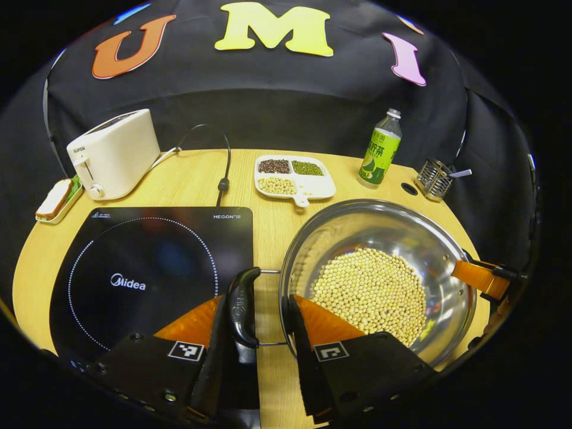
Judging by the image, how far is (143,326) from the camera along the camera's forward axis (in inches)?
4.06

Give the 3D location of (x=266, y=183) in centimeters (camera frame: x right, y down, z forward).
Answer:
(-3.3, -6.1, 32.0)

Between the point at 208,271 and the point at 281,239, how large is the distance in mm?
109

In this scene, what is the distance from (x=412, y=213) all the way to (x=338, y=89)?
46.5 cm

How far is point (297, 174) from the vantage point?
13.41 inches

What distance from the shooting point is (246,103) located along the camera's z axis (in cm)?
44.0

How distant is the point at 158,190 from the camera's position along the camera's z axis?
298 millimetres

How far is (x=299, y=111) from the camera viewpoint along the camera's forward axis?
0.486m

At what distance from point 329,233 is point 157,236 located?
0.204m

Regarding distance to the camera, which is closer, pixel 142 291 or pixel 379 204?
pixel 142 291

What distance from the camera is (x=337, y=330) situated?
0.091 metres

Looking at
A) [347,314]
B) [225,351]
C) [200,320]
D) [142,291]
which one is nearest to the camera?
[225,351]

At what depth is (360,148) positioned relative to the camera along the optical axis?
1.861 feet

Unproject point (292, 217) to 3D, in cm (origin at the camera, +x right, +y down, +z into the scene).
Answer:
(0.9, 0.4, 27.9)

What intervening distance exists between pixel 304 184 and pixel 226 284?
23.0 centimetres

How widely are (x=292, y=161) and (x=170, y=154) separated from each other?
32.2 cm

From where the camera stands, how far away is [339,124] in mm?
523

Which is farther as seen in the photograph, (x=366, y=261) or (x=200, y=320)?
(x=366, y=261)

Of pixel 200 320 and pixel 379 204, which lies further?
pixel 379 204

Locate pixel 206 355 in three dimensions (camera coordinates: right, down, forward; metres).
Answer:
(-0.035, 0.077, 0.061)

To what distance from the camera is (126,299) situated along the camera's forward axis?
0.380ft

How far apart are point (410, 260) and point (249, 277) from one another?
0.799 feet

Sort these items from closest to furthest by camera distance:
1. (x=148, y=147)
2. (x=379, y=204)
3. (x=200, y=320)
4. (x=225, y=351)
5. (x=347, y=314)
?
(x=225, y=351), (x=200, y=320), (x=347, y=314), (x=379, y=204), (x=148, y=147)
